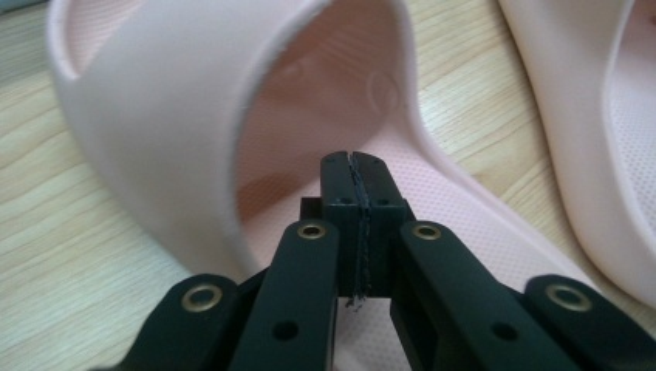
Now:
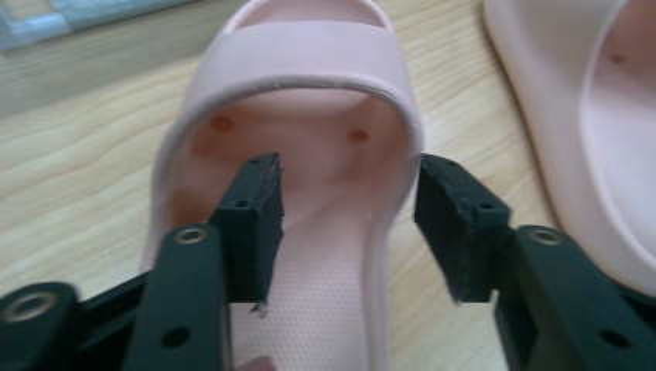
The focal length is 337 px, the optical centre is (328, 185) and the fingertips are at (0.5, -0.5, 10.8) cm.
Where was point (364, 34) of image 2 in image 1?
out of view
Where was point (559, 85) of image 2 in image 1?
[579, 55]
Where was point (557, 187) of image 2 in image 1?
[570, 184]
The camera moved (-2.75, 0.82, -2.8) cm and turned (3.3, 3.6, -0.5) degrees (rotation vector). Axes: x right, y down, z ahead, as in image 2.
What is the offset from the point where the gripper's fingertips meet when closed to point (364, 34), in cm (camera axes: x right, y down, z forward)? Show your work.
Same point in image 1: out of view, so can't triangulate
Depth ≈ 10.1 cm
Right of the camera = (x − centre x) × depth / focal length = (364 − 328) × 10.1 / 337 = 1.1 cm
Down from the camera = (y − centre y) × depth / focal length = (34 − 185) × 10.1 / 337 = -4.5 cm
From the fingertips = (right, down, depth) − fingertips = (1.1, -4.5, 10.1) − (0.5, -0.5, 10.8) = (0.6, -4.0, -0.7) cm
Would closing now pinch that exact spot? no
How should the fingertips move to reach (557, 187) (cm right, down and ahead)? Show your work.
Same point in image 1: (570, 184)
Lens distortion: small
Corrected for the turn = (570, 184) rotated by (-3.3, -3.6, 0.5) degrees = (540, 205)
Disparity in y = 205 − 187 = 18 px
Pixels from centre = 205 − 185 = 20 px
Depth = (focal length × move down − pixels from centre × move ahead) / disparity = (337 × 0.82 − 20 × (-2.8)) / 18 = (276.34 − (-56)) / 18 = 332.34 / 18 = 18.5 cm
Right of the camera ≈ 12.8 cm
Down from the camera ≈ 0.1 cm
From the fingertips = (right, down, depth) − fingertips = (12.8, 0.1, 18.5) − (0.5, -0.5, 10.8) = (12.3, 0.6, 7.7) cm
Would closing now pinch that exact spot? no
